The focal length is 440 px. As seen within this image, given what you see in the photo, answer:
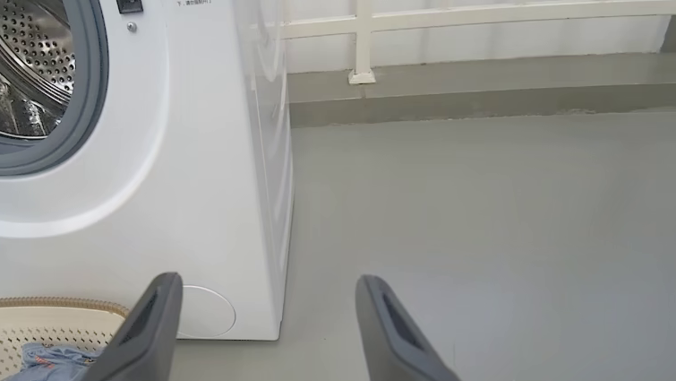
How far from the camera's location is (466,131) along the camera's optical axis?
115.6cm

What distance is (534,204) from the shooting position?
896 millimetres

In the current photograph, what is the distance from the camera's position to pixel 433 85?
1234 mm

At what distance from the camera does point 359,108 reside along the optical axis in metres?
1.20

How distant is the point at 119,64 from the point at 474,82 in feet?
3.32

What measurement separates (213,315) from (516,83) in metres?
0.98

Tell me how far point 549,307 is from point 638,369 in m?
0.12

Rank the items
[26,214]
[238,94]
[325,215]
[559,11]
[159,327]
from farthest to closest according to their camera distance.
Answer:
[559,11] → [325,215] → [26,214] → [238,94] → [159,327]

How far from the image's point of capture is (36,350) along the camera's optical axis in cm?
49.6

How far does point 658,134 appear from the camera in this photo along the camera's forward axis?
1119mm

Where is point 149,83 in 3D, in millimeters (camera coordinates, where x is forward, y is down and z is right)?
(400, -101, -176)

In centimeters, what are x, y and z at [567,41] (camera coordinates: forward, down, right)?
(134.2, -40.0, 61.1)

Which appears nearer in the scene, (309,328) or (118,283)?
(118,283)

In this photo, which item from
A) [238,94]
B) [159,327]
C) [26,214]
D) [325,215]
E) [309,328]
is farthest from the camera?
[325,215]

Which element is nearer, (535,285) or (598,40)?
(535,285)

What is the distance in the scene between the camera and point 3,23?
53.4 cm

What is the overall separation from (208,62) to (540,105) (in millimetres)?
1033

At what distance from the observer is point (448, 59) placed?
1.36 meters

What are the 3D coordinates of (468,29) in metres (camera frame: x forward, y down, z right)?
(1.323, -0.440, 0.351)

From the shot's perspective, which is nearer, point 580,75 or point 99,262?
point 99,262

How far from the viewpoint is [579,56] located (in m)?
1.36

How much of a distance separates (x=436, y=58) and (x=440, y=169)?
0.49 meters

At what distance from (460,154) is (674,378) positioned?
581 mm
